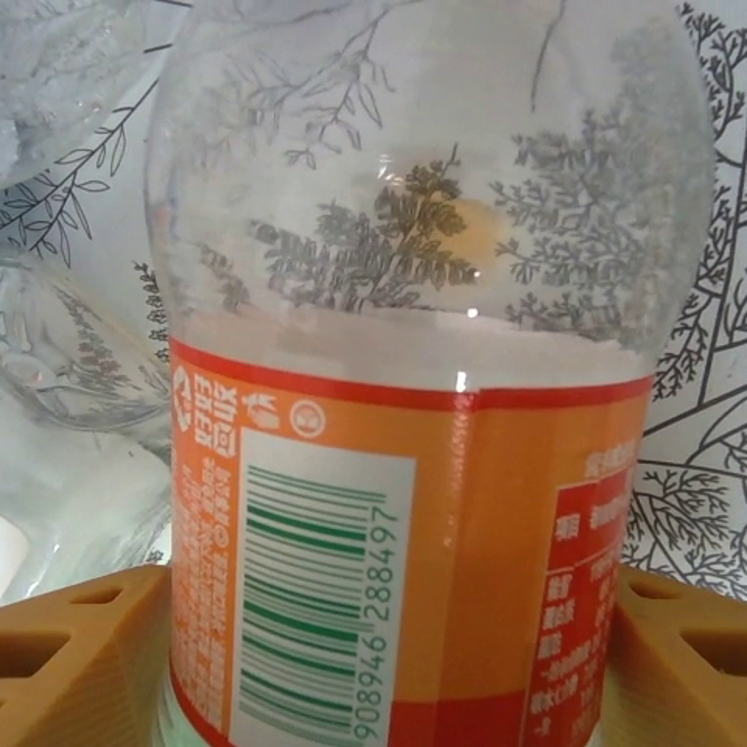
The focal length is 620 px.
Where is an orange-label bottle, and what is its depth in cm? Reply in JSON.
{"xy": [394, 564], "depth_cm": 5.6}
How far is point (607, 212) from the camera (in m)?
0.10
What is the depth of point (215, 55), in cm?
11.0
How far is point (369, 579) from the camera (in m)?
0.06
